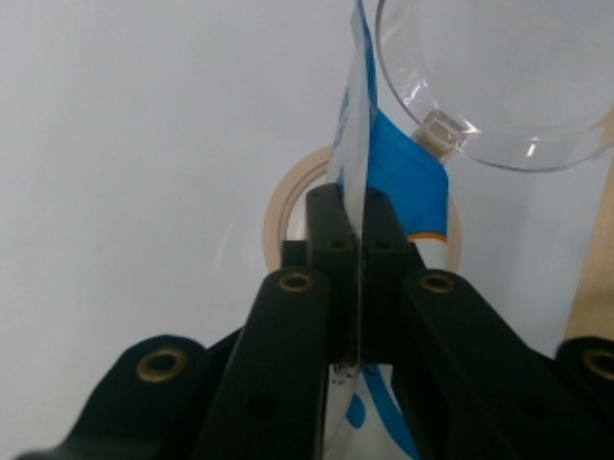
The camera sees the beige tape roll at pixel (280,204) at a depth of 168 millimetres.
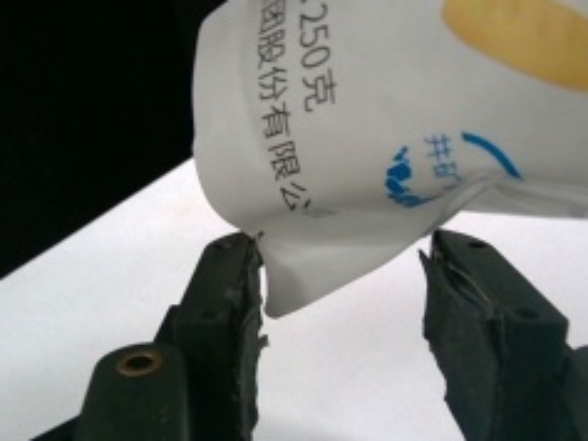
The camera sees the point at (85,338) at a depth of 283 millimetres.
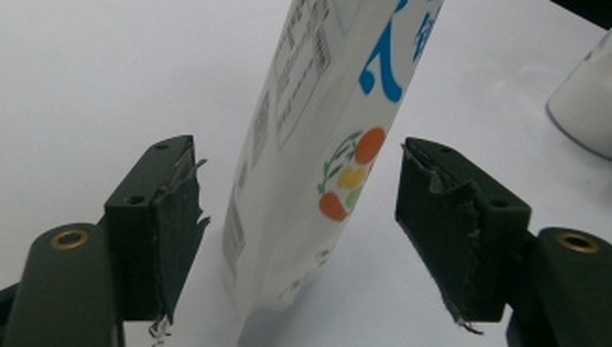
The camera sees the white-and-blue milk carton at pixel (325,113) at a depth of 110 millimetres.
